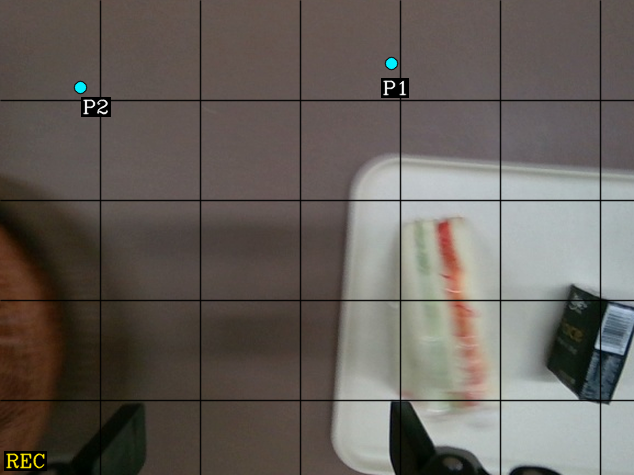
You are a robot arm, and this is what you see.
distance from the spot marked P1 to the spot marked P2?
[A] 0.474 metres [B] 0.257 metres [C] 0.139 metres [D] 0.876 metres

B

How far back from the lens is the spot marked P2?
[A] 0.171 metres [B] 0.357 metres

B

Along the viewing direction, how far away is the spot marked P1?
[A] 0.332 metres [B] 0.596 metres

A

